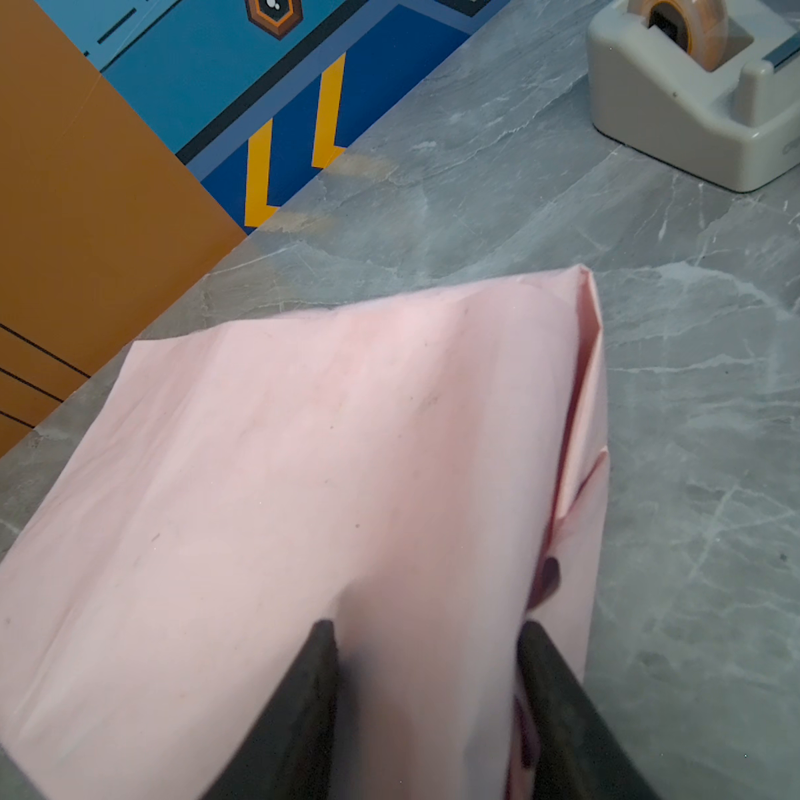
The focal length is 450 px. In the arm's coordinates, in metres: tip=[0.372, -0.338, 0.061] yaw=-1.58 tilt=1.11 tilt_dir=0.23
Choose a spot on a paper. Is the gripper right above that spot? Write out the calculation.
Paper: pixel (355, 465)
Where the gripper would land: (426, 652)
Offset right in the picture ≈ -0.016 m
Offset up in the picture ≈ 0.040 m
Picture right, in the arm's axes = (cos(yaw), sin(yaw)) = (cos(-1.58), sin(-1.58)) = (-0.009, -1.000)
Picture up, in the arm's axes = (-sin(yaw), cos(yaw)) = (1.000, -0.009)
Move = offset right × picture right + offset up × picture up = -0.016 × (-0.009, -1.000) + 0.040 × (1.000, -0.009) = (0.040, 0.016) m
New position = tip + move = (0.372, -0.338) + (0.040, 0.016) = (0.412, -0.322) m
Distance to move = √(0.040² + 0.016²) = 0.043 m
Lined up (within 0.02 m)? 0.043 ≥ 0.02, so no
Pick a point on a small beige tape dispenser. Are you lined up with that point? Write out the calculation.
Small beige tape dispenser: pixel (723, 90)
Where the gripper would land: (426, 652)
Offset right in the picture ≈ 0.122 m
Offset up in the picture ≈ 0.194 m
Picture right, in the arm's axes = (cos(yaw), sin(yaw)) = (cos(-1.58), sin(-1.58)) = (-0.009, -1.000)
Picture up, in the arm's axes = (-sin(yaw), cos(yaw)) = (1.000, -0.009)
Move = offset right × picture right + offset up × picture up = 0.122 × (-0.009, -1.000) + 0.194 × (1.000, -0.009) = (0.193, -0.124) m
New position = tip + move = (0.372, -0.338) + (0.193, -0.124) = (0.565, -0.462) m
Distance to move = √(0.193² + (-0.124)²) = 0.229 m
Lined up (within 0.02 m)? 0.229 ≥ 0.02, so no
